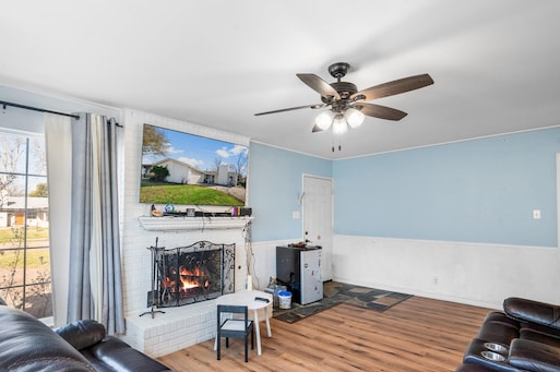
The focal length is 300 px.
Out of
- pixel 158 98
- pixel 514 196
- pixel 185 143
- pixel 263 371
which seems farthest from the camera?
pixel 514 196

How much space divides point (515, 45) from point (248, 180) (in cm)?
332

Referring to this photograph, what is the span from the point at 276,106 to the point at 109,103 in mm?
1747

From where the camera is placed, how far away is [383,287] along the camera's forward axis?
212 inches

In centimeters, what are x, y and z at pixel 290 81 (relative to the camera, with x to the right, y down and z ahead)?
(9, -89, 263)

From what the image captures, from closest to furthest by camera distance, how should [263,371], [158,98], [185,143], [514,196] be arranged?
[263,371]
[158,98]
[185,143]
[514,196]

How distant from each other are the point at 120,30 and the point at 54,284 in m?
2.29

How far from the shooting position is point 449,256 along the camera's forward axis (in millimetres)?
4797

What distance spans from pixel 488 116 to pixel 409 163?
5.66 feet

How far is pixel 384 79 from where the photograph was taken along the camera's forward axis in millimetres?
2610

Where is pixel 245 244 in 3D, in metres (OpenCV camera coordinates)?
(-0.53, 0.89, 4.41)

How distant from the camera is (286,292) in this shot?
4326 mm

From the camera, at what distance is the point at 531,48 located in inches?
86.4

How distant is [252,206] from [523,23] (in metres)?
3.60

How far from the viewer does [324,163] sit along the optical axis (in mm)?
6158

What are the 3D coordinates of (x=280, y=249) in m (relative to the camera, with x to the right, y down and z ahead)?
(-0.01, 1.04, 4.85)

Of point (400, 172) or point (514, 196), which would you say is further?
point (400, 172)

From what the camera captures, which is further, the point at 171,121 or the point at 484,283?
the point at 484,283

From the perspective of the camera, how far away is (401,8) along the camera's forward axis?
1.76 m

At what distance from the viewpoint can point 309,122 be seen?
3809mm

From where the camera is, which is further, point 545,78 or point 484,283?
point 484,283

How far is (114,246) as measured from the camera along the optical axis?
2.96m

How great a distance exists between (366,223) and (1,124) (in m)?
5.36
